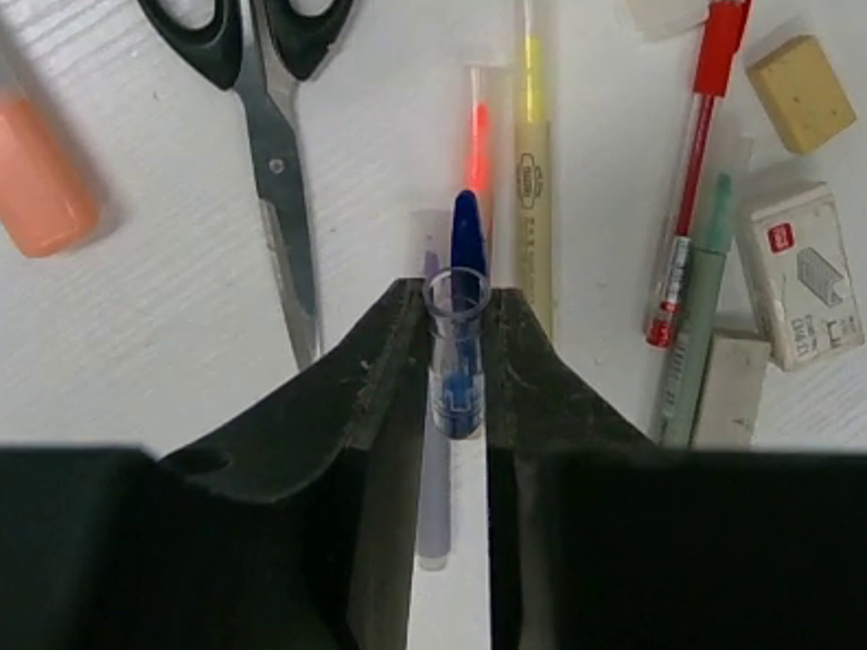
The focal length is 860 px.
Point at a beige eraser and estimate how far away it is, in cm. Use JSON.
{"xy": [804, 97], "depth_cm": 27.0}
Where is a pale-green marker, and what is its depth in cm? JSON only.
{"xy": [681, 381], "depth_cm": 28.1}
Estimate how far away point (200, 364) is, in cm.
26.4
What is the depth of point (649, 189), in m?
0.279
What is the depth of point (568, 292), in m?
0.280
